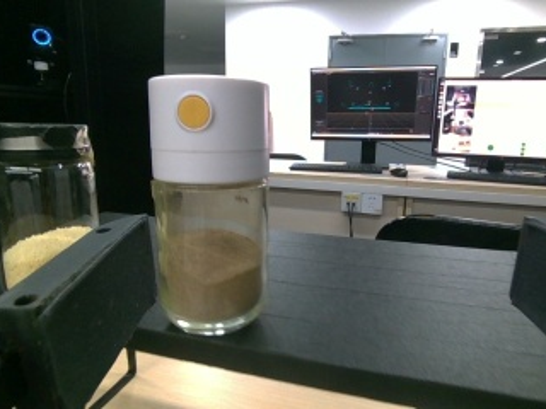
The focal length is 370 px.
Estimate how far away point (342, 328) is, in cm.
20.2
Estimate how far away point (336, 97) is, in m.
1.829
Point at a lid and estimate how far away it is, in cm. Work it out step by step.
Position in the image: (16, 140)
Endpoints: (37, 123), (37, 157)
Apparent span = 157 - 123 = 34 px
Actual span ≈ 1.9 cm
Distance from the camera = focal length * actual span / apparent span = 370 * 1.9 / 34 = 20.7 cm
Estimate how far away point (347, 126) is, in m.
1.855
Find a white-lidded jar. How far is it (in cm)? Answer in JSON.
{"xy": [209, 108], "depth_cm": 16.0}
